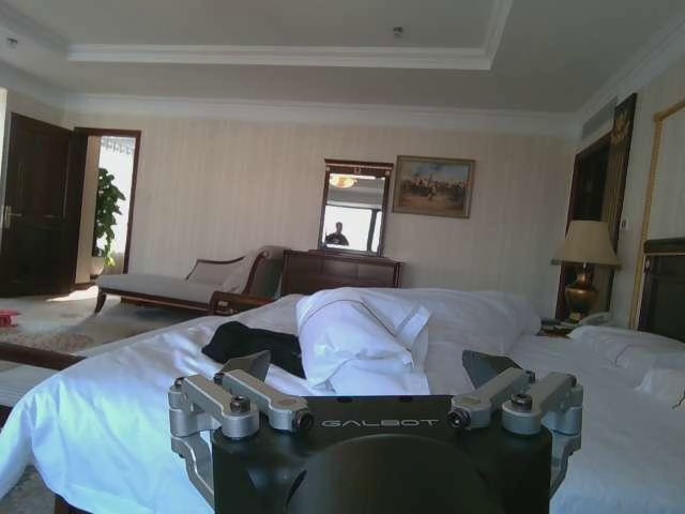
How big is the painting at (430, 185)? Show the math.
Real span ≈ 78.0 cm
Edges: (395, 183), (472, 189)
Span in the image = √((472 − 395)² + (189 − 183)²) = 77 px
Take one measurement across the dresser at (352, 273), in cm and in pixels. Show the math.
Real span ≈ 113.8 cm
Edges: (284, 273), (400, 273)
Span in the image = 400 − 284 = 116 px
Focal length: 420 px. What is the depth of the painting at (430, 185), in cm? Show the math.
Depth = focal length × real span ÷ span in the image = 420 × 78.0 ÷ 77 = 425.5 cm
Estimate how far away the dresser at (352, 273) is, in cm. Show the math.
Depth = focal length × real span ÷ span in the image = 420 × 113.8 ÷ 116 = 412.0 cm
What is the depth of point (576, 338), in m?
2.269
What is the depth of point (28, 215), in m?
4.683
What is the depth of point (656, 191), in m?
2.518
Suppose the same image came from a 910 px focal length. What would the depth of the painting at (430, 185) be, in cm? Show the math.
Depth = focal length × real span ÷ span in the image = 910 × 78.0 ÷ 77 = 921.8 cm
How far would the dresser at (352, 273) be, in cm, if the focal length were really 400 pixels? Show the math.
Depth = focal length × real span ÷ span in the image = 400 × 113.8 ÷ 116 = 392.4 cm
